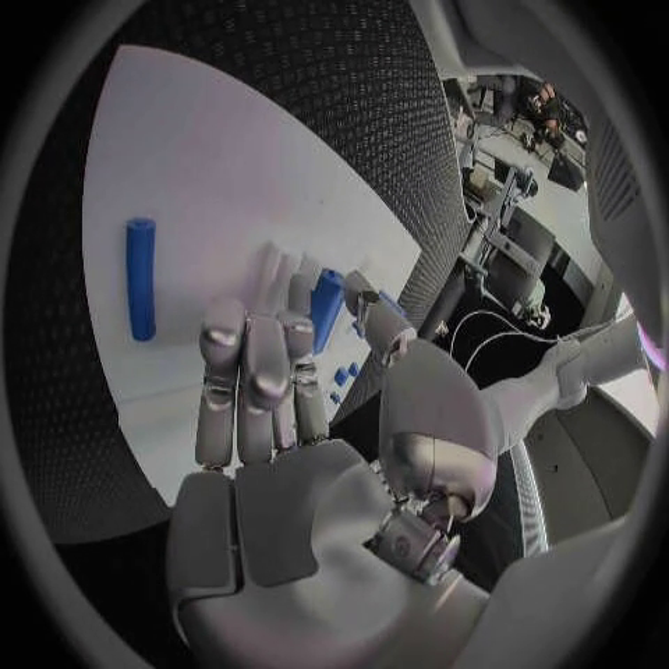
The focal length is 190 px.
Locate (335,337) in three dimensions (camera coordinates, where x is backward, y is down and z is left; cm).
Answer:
(-23.1, 0.5, -0.7)

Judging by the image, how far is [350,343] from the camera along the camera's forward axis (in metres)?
0.274

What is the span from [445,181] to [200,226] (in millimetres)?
339

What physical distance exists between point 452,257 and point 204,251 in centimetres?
62.4

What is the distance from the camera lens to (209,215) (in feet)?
0.264

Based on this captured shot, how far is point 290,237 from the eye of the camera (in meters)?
0.123

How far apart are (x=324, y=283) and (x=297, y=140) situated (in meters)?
0.081

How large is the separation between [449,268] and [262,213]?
2.040ft

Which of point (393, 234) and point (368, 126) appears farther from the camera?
point (393, 234)

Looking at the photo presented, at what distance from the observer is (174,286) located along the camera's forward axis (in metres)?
0.085

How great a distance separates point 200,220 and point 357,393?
0.492 metres

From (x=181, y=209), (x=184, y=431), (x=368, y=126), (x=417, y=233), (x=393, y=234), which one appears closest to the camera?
(x=181, y=209)

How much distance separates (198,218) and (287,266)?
0.228 feet

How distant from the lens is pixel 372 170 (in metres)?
0.139

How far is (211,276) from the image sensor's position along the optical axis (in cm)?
9.8

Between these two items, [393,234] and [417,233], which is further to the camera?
[417,233]

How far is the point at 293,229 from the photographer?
0.396 feet

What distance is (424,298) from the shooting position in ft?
1.601

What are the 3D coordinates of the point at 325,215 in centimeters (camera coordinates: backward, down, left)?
(-13.2, -7.2, 0.3)

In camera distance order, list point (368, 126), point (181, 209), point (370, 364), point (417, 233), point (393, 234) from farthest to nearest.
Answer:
1. point (370, 364)
2. point (417, 233)
3. point (393, 234)
4. point (368, 126)
5. point (181, 209)

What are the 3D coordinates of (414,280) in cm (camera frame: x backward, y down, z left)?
(-35.3, -8.6, -17.4)

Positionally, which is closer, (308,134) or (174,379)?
(308,134)

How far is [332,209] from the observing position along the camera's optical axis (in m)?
0.133
